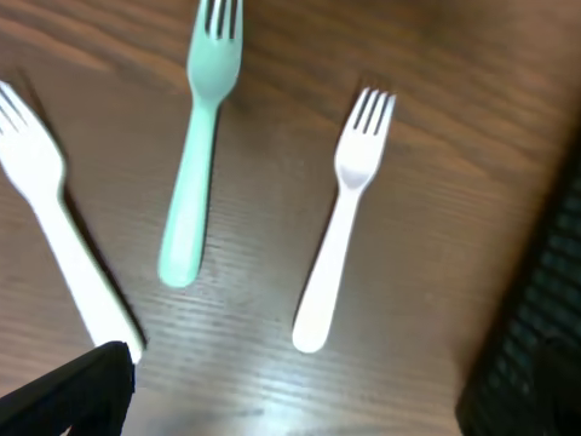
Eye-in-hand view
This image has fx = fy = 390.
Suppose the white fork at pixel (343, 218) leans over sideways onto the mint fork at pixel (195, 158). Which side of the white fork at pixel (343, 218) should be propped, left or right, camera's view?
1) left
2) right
1) left
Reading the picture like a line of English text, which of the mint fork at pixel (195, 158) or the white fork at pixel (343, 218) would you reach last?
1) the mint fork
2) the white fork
2) the white fork
